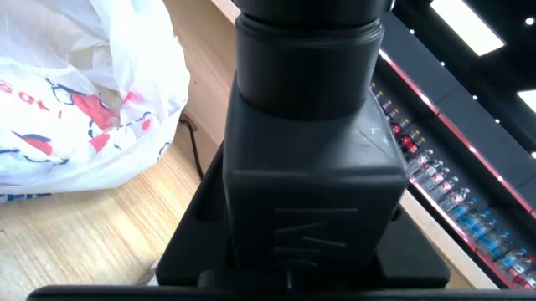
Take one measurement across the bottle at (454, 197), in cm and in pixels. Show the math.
Physical span ~ 21.4 cm
Opposite edges: (443, 209), (464, 188)
Apparent span = sqrt((464 - 443)**2 + (209 - 188)**2) = 30 px
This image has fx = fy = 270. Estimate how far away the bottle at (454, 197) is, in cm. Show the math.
Depth = focal length * physical span / apparent span = 270 * 21.4 / 30 = 192.6 cm
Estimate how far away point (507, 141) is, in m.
1.896
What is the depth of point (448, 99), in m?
1.977
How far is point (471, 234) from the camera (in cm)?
182.7
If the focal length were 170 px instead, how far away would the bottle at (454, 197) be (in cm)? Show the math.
Depth = focal length * physical span / apparent span = 170 * 21.4 / 30 = 121.3 cm
